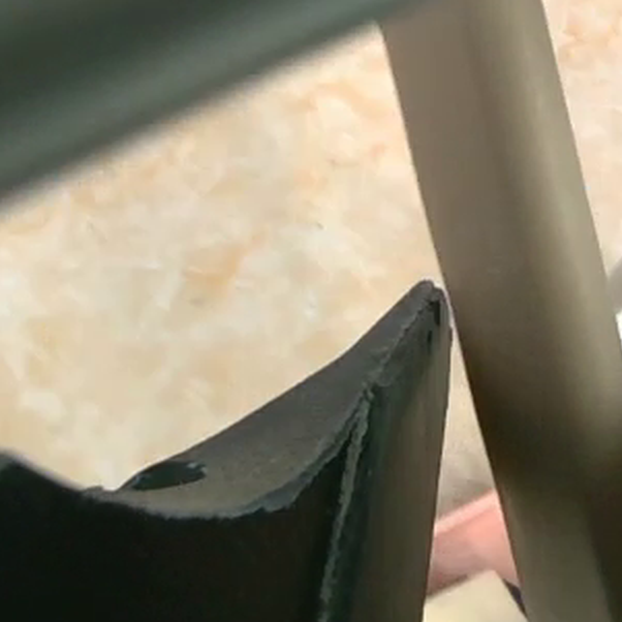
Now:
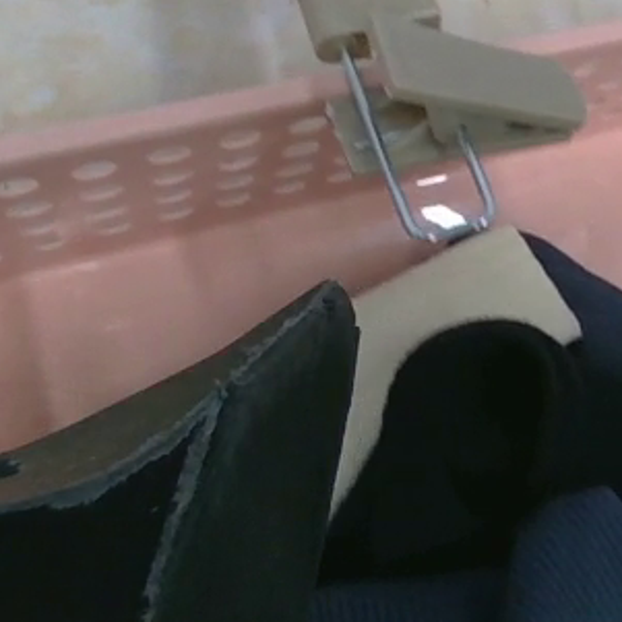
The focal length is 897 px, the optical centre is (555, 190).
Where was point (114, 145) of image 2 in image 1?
hidden
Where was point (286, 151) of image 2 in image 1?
hidden
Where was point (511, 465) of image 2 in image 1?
out of view
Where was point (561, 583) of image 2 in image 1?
out of view
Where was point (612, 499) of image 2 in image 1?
out of view
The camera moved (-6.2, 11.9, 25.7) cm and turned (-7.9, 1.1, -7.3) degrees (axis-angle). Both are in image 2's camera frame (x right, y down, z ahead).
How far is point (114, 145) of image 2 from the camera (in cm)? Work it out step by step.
Match in image 1: hidden, so can't triangulate
Depth by eye ≈ 17.7 cm
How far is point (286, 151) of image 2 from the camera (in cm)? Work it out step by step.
Match in image 1: hidden, so can't triangulate
Depth by eye ≈ 21.5 cm
